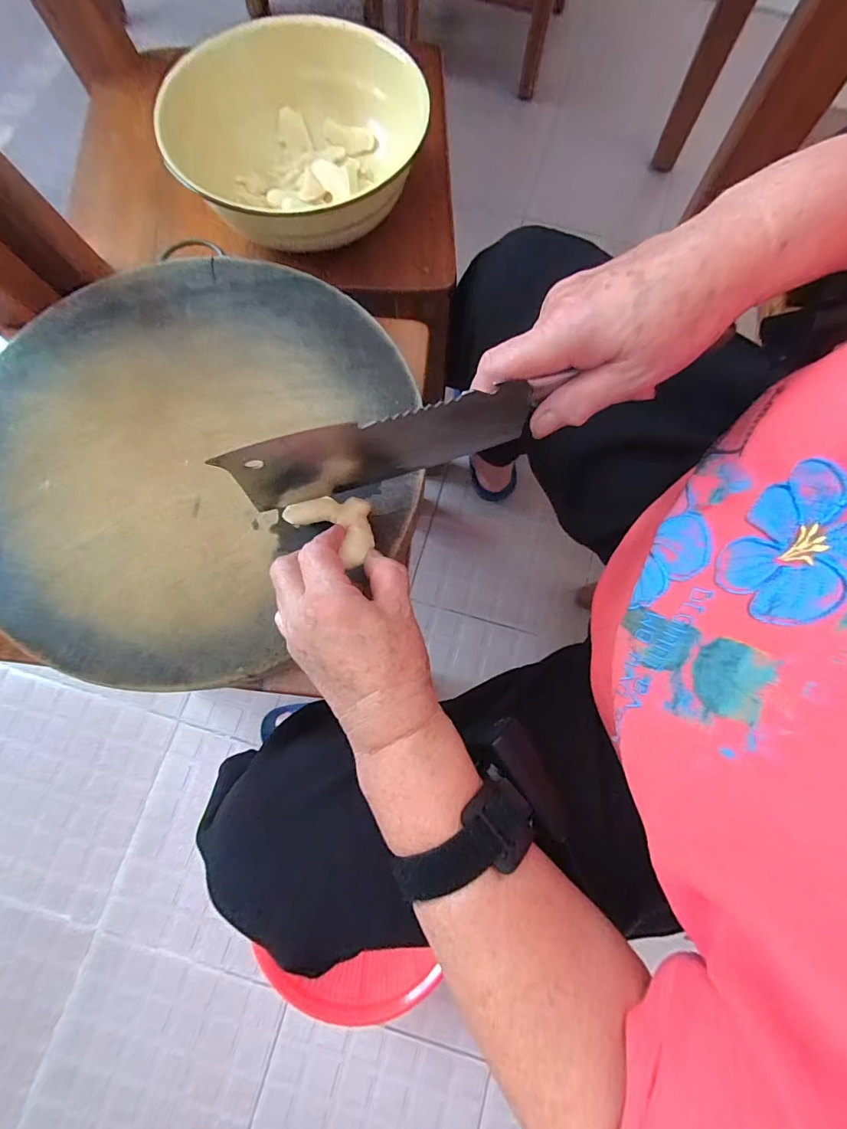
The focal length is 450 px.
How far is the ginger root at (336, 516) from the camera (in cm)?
31.8
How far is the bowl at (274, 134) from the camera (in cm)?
42.4
